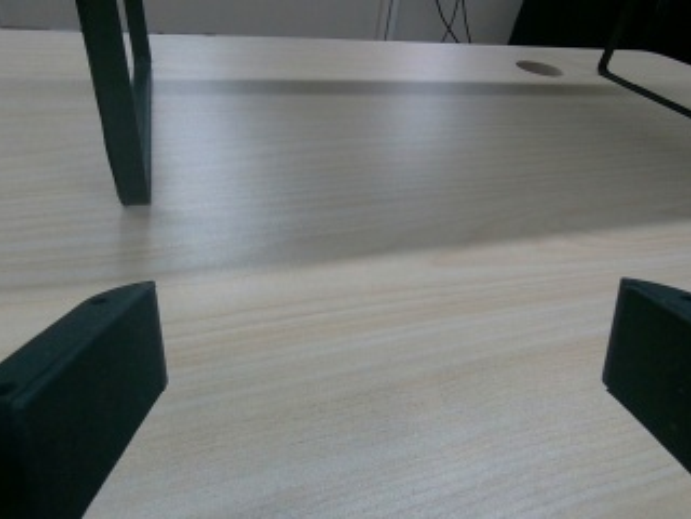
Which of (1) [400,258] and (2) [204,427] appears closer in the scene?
(2) [204,427]

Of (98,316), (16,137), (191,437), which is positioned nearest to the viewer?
(98,316)

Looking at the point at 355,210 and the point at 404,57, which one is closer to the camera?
the point at 355,210

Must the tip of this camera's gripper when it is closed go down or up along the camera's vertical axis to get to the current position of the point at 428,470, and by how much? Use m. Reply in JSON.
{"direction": "down", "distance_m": 0.067}

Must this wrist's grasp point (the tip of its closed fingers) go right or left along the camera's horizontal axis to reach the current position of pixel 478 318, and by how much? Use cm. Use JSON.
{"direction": "right", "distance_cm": 5.5}

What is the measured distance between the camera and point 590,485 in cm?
16.8

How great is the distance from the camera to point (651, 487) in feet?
0.556

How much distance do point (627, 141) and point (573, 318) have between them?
29.3cm

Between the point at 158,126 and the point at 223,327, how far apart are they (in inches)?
8.46

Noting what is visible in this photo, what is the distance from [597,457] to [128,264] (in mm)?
223

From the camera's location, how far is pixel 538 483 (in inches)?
6.55

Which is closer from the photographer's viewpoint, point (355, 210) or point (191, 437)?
point (191, 437)

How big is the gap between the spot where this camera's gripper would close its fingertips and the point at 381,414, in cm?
8.6

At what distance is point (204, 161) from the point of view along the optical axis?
0.321m

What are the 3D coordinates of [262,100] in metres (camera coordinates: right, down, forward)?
(-0.074, -0.141, 0.417)

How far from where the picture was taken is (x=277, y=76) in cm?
46.9

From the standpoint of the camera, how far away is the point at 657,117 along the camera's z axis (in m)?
0.513

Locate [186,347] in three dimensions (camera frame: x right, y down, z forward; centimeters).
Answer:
(-6.7, 3.7, 19.7)

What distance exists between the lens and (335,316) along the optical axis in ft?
0.720

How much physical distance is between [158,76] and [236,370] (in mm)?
350

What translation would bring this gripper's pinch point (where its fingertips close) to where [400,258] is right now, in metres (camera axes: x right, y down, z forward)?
(0.021, -0.008, 0.147)

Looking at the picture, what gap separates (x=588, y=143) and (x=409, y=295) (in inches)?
11.67

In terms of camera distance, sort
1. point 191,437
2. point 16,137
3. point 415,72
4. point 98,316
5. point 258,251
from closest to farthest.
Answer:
point 98,316 < point 191,437 < point 258,251 < point 16,137 < point 415,72

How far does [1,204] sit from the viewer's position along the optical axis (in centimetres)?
25.8

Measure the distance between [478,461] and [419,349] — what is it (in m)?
0.054

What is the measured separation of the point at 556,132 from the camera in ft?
1.433

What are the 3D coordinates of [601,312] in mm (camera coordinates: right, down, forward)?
(133, 28, 243)
